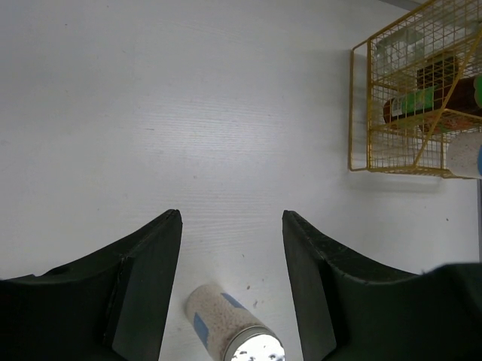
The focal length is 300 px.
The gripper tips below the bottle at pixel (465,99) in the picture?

yes

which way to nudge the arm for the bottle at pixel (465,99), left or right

right

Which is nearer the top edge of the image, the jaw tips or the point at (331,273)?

the jaw tips

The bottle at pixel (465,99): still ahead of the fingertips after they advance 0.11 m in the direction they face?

yes

